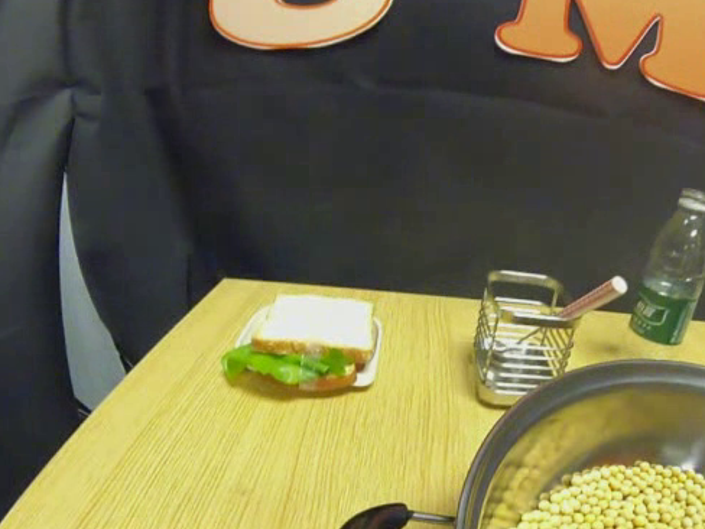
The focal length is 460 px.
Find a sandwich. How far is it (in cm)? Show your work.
Location: (308, 349)
Endpoints: (252, 337), (374, 348)
Span in pixels = sqrt((374 - 252)^2 + (348 - 337)^2) = 122 px
Actual span ≈ 10.6 cm
Distance = focal length * actual span / span in pixels = 460 * 10.6 / 122 = 40.0 cm
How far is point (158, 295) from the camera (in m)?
0.721
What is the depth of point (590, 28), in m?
0.472
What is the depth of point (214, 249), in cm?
71.4
